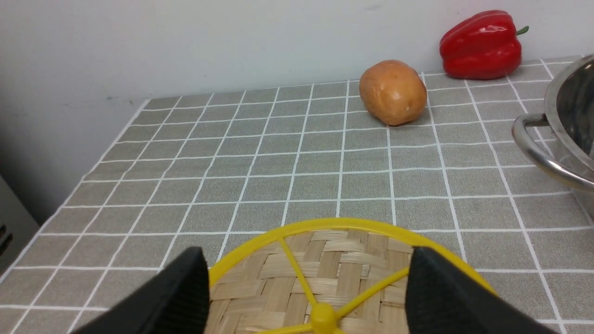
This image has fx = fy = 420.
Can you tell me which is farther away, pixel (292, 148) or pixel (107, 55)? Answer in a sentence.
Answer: Pixel (107, 55) is further.
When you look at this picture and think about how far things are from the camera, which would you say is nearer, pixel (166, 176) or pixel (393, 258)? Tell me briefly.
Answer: pixel (393, 258)
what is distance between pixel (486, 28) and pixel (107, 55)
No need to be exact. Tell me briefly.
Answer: Best guess: 0.52 m.
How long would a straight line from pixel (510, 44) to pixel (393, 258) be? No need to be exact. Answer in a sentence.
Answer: I'd say 0.35 m.
